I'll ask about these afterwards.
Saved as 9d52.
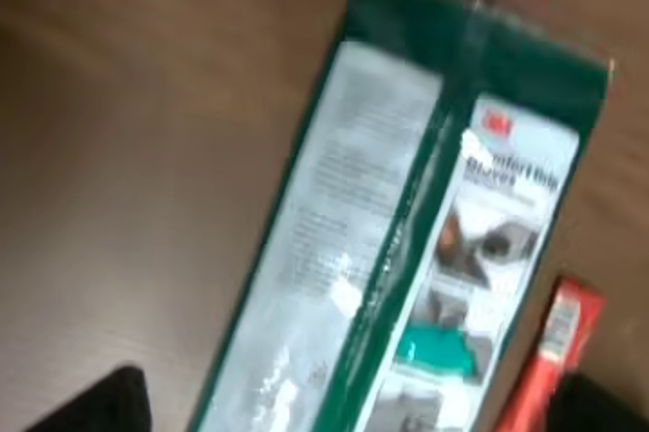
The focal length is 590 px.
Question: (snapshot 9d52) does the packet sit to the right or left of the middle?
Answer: right

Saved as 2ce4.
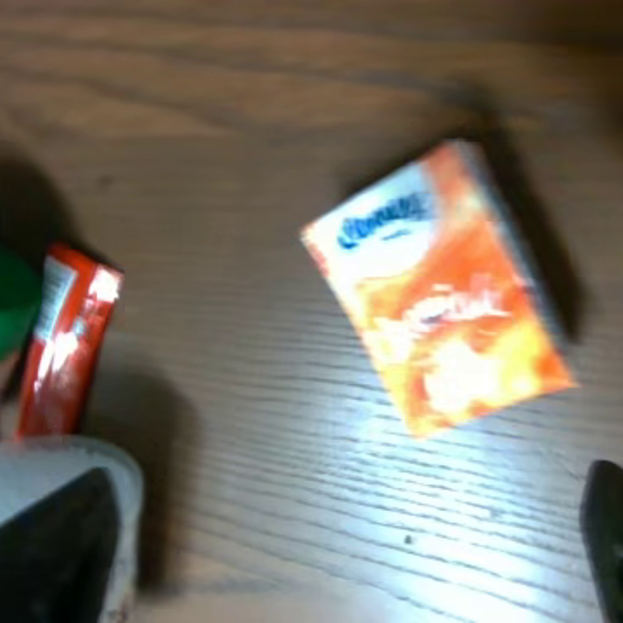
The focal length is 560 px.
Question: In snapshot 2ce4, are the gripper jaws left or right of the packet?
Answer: left

